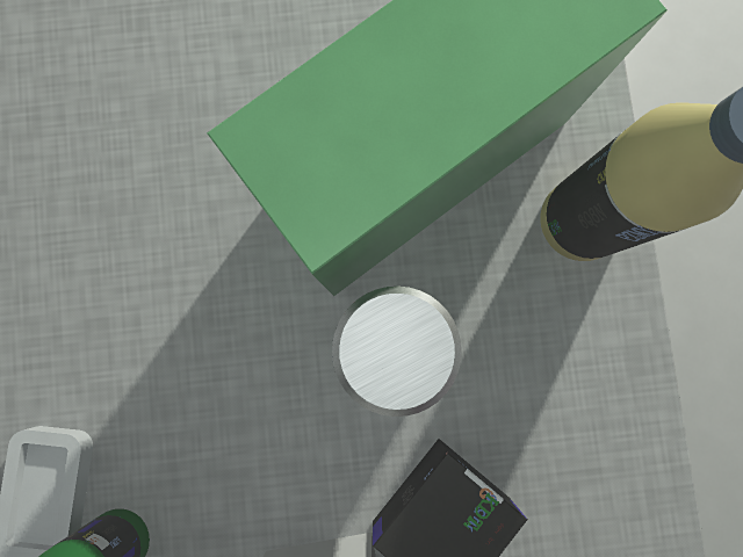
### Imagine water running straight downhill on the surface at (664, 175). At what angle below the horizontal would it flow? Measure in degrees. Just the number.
66

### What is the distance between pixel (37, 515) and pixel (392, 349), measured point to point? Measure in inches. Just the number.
11.4

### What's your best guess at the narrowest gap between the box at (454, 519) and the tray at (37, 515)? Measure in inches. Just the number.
7.9

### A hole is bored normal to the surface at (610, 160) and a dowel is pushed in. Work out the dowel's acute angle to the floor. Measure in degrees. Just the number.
0

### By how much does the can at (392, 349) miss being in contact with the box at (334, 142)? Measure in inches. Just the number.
0.8

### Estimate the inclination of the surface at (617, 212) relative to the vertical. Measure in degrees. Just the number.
0

